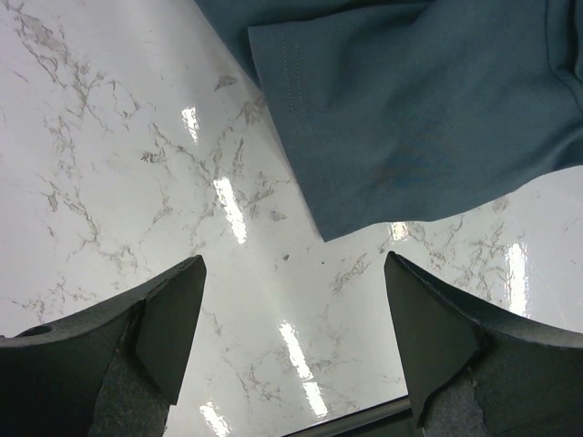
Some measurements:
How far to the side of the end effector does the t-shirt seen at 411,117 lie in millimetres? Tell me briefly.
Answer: 71 mm to the right, more or less.
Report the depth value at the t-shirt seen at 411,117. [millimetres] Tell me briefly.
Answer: About 215 mm.
